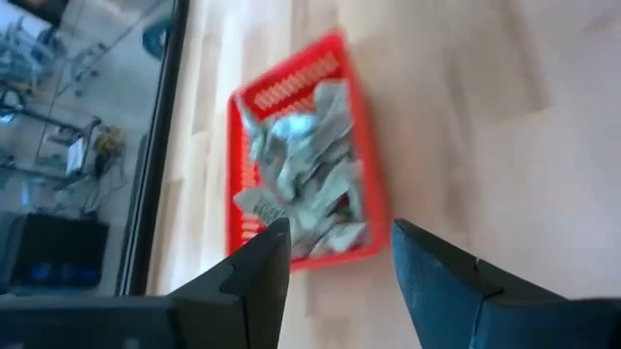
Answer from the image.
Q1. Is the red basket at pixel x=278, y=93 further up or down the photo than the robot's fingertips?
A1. up

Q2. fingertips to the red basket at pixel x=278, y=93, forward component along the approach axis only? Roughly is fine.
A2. 17 centimetres

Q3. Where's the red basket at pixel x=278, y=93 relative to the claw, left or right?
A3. left

